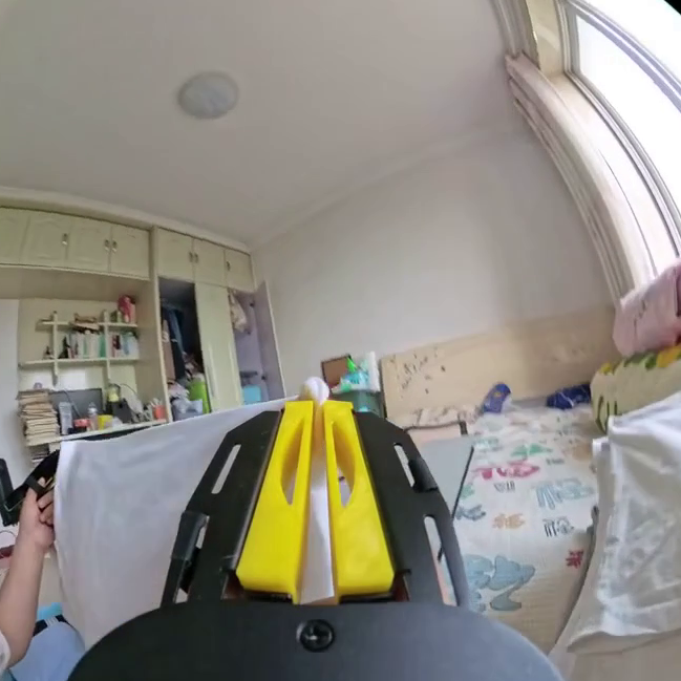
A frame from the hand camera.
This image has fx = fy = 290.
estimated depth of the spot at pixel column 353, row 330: 12.7 feet.
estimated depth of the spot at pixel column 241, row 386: 14.0 feet.
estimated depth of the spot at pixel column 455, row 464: 4.6 feet.
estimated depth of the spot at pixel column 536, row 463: 3.8 feet.
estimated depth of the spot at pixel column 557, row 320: 8.7 feet.
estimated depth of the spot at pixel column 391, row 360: 11.6 feet.
